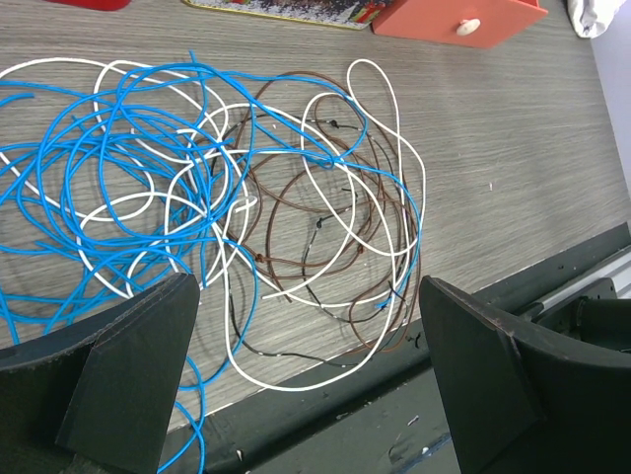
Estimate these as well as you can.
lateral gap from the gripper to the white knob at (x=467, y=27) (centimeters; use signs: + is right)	14.8
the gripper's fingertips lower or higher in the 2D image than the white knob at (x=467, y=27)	lower
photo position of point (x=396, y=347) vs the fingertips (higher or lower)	lower
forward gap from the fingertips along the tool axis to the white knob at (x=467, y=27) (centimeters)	29.9
